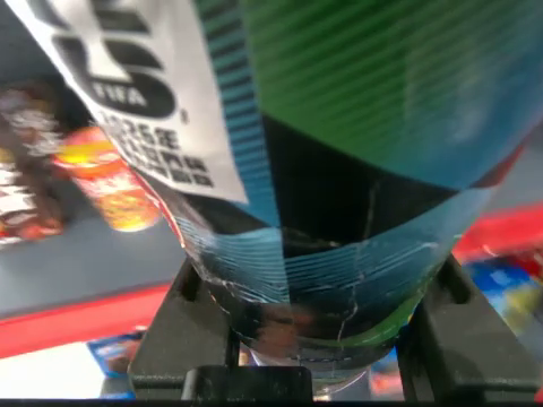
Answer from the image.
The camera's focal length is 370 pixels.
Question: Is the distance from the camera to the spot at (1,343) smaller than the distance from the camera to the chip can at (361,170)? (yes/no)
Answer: No.

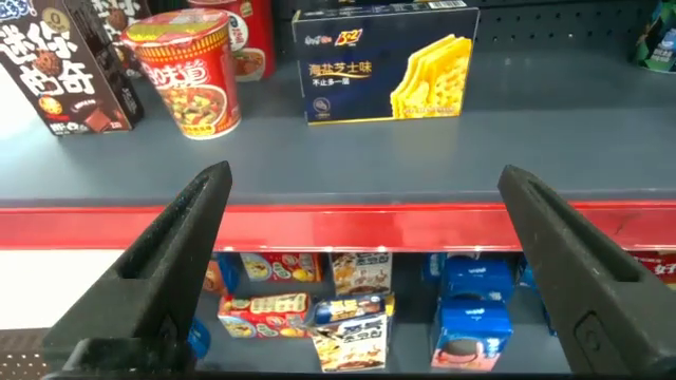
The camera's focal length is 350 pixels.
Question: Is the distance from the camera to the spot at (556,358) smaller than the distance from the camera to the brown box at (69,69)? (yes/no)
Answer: No.

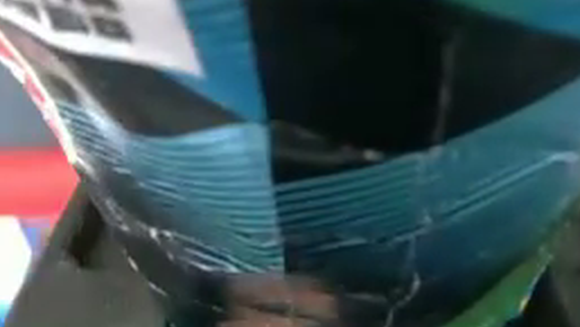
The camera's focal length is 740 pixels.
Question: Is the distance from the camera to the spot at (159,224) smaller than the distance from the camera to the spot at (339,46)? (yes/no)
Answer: No.

